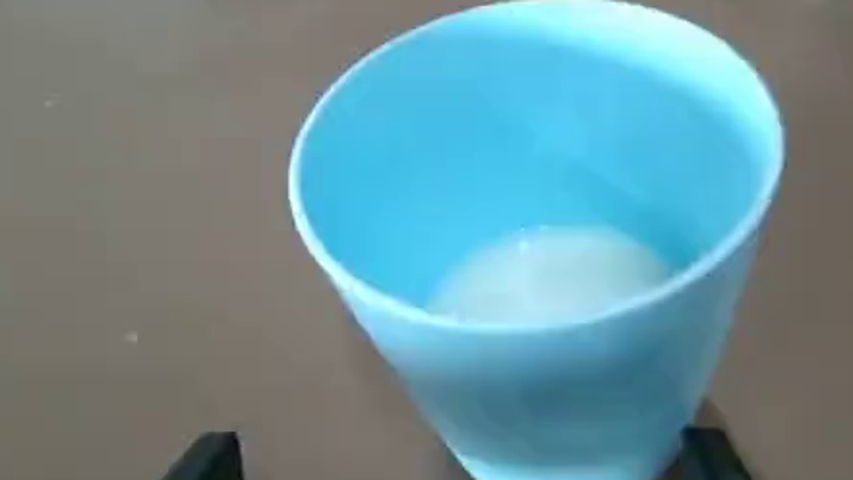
**Question:** Before approaching the blue ceramic cup, how far must I move horizontally and vertically to be lined up in inches? Tell me briefly.
**Answer:** The move is 0.6 inches right and 1.3 inches up.

**Question:** how far do the fingers have to go forward to get to the blue ceramic cup
[inches] Tell me briefly.
**Answer:** Roughly 0.9 inches.

